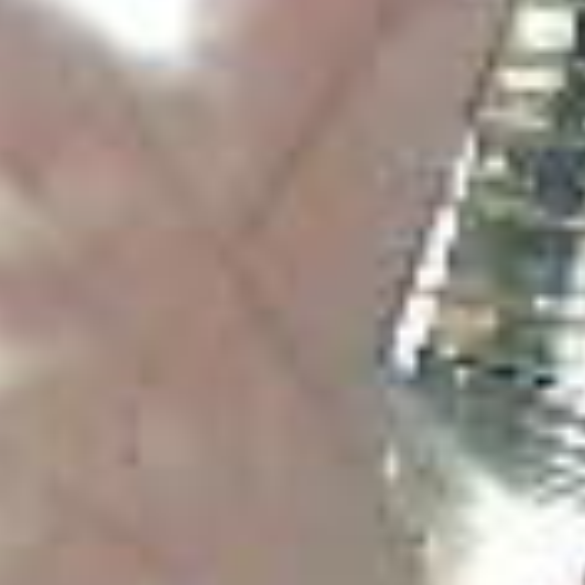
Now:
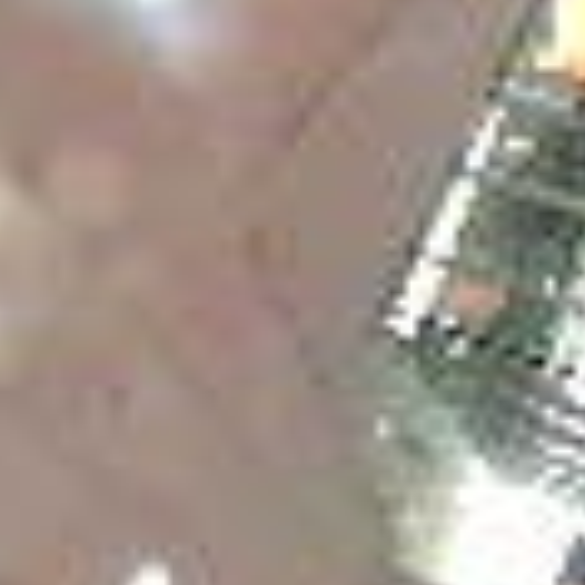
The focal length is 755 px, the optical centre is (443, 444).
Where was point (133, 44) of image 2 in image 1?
[108, 106]
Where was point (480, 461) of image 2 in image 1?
[492, 484]
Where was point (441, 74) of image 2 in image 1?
[413, 107]
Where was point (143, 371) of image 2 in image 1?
[153, 430]
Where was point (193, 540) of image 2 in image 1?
out of view
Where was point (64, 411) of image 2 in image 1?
[80, 476]
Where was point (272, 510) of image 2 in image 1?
[292, 552]
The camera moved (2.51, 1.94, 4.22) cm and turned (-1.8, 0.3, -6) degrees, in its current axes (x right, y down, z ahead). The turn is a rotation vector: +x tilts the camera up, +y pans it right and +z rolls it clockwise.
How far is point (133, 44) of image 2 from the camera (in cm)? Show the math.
Match in image 1: (108, 106)
Lens distortion: too large to triangulate
Depth by eye ≈ 222.6 cm
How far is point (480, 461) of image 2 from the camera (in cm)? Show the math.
Match in image 1: (492, 484)
Lens distortion: small
Corrected for the turn = (492, 484) rotated by (1.8, -0.3, 6) degrees = (485, 465)
Parallax in x = 485 - 480 = 5 px, too small to triangulate
Depth by eye ≈ 523.5 cm
